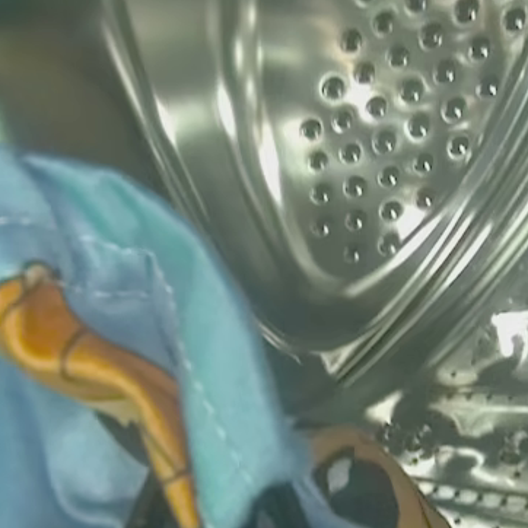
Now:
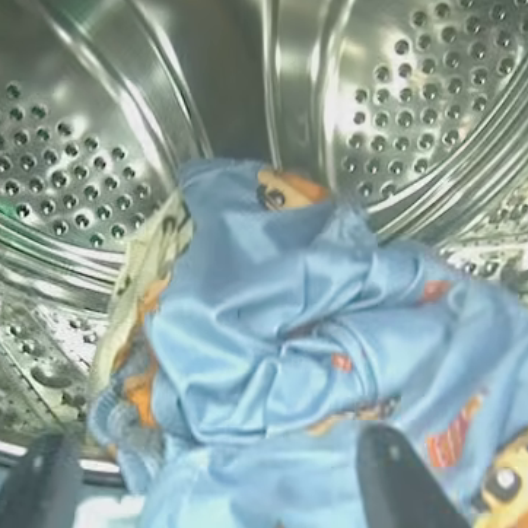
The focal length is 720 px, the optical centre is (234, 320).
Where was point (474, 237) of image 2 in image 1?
out of view
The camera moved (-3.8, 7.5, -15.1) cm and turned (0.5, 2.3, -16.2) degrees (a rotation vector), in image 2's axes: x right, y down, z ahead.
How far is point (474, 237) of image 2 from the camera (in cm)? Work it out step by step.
In image 1: out of view, so can't triangulate
Estimated depth ≈ 45.6 cm
